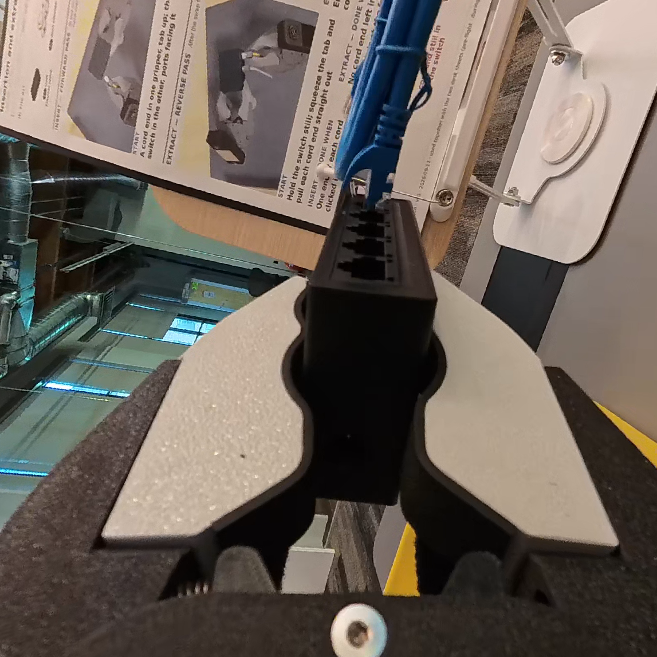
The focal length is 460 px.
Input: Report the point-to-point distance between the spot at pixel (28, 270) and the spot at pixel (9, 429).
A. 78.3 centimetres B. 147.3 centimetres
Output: B.
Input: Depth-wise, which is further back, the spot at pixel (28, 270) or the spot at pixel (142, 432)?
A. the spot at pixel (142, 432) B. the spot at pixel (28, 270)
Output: B.
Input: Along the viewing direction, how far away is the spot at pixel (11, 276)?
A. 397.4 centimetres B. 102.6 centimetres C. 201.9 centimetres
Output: A.
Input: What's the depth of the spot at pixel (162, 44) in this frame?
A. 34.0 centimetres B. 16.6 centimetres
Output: A.
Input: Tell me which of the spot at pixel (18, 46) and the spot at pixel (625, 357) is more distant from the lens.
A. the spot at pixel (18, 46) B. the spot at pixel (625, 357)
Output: A.
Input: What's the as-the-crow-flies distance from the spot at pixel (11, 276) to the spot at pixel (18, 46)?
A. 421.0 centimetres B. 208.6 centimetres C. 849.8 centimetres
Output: A.
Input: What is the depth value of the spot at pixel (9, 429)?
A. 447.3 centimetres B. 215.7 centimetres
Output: A.
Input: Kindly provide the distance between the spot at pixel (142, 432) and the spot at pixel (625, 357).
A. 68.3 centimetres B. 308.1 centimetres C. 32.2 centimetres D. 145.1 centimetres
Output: C.
